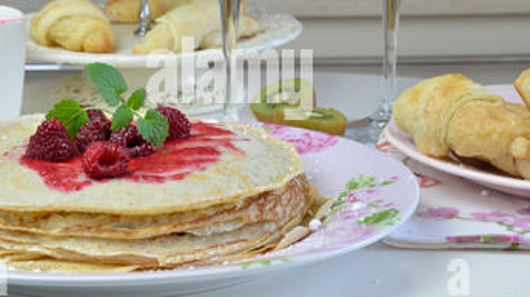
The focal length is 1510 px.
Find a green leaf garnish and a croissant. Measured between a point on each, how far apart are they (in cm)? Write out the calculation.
Green leaf garnish: at (117, 105), depth: about 84.2 cm
Croissant: at (473, 126), depth: about 85.4 cm
Gap across the image: about 20.0 cm
Depth gap = 85.4 - 84.2 = 1.2 cm
Distance = sqrt(gap across the image^2 + depth gap^2) = sqrt(20.0^2 + 1.2^2) = 20.0 cm
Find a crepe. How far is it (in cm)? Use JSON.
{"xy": [120, 211], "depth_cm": 74.6}
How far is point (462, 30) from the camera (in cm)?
191.6
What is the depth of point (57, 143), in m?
0.80
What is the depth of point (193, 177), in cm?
77.5
